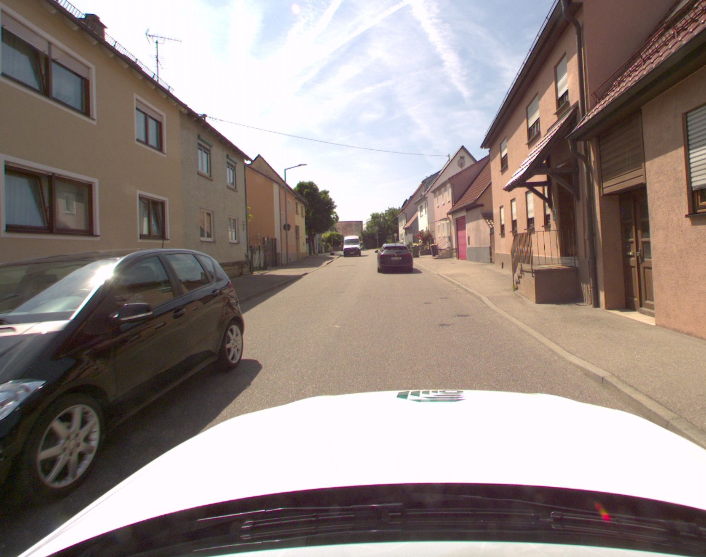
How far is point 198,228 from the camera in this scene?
1732cm

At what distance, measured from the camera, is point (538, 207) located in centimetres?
1106

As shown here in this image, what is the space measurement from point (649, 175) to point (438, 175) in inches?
1522

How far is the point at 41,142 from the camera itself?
9.37 meters

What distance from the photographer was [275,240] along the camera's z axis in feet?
105

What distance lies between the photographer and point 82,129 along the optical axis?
10596 millimetres

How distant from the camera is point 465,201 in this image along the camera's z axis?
26.2m

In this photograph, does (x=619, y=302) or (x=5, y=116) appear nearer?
(x=619, y=302)

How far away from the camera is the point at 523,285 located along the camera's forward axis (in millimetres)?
9508

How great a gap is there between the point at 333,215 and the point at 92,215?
52.5m

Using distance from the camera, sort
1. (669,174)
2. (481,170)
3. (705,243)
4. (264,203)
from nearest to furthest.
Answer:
(705,243), (669,174), (481,170), (264,203)

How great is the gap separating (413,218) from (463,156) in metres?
17.9

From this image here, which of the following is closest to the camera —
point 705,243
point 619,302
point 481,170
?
point 705,243

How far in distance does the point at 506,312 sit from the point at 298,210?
36145mm

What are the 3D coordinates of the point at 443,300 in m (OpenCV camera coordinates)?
(2.28, 0.53, 9.94)

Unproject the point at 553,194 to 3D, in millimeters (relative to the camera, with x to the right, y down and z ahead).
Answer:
(5101, -2070, 9526)

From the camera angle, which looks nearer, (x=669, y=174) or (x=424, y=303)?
(x=669, y=174)

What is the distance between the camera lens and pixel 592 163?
23.7 ft

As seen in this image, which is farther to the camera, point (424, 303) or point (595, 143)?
point (424, 303)

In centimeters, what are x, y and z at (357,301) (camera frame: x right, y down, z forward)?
(19, 55, 1045)

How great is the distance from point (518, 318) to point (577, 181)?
3.35 metres

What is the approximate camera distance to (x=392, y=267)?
19474 mm

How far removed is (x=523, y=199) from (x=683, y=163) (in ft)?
27.6
